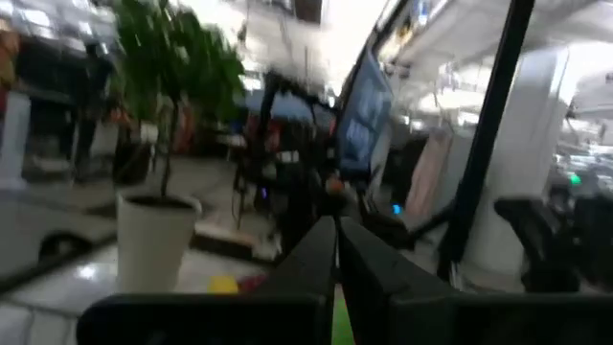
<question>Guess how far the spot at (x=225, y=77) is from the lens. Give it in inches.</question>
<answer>18.8 inches</answer>
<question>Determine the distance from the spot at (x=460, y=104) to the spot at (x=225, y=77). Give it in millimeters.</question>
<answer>4182 millimeters</answer>
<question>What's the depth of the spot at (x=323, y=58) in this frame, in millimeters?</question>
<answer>4169 millimeters</answer>
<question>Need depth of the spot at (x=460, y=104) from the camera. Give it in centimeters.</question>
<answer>401.7 centimeters</answer>
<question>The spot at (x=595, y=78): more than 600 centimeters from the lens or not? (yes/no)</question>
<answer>no</answer>
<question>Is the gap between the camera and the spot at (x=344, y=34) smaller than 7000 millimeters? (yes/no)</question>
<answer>yes</answer>
